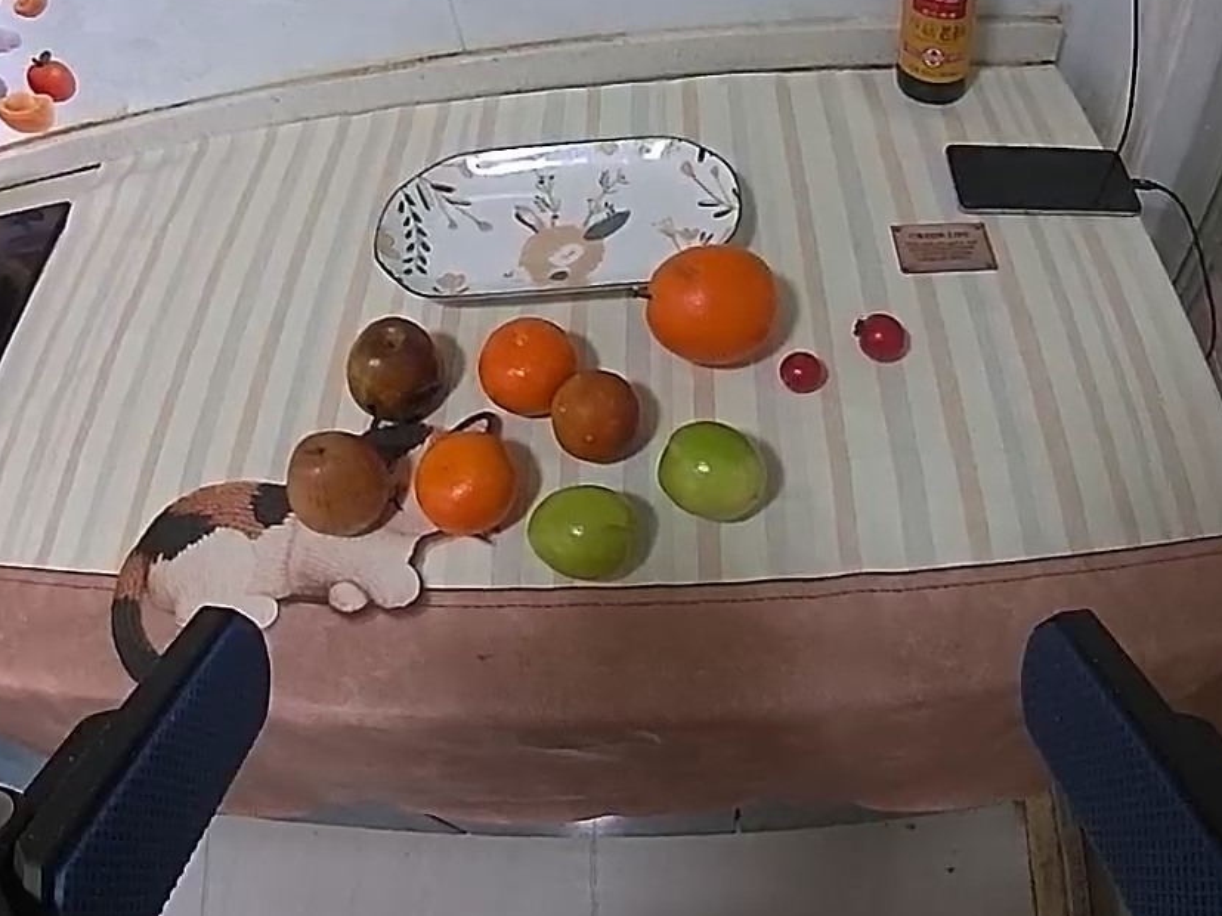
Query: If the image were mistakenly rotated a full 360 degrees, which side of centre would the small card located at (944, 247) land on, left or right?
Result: right
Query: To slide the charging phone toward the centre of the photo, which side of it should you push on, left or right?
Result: right
